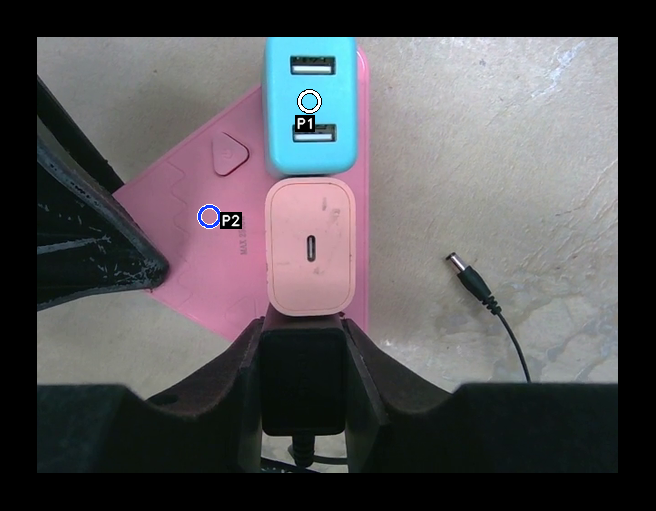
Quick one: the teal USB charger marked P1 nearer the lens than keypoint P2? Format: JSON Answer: {"value": true}
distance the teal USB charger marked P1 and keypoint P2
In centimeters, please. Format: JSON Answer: {"value_cm": 6.6}
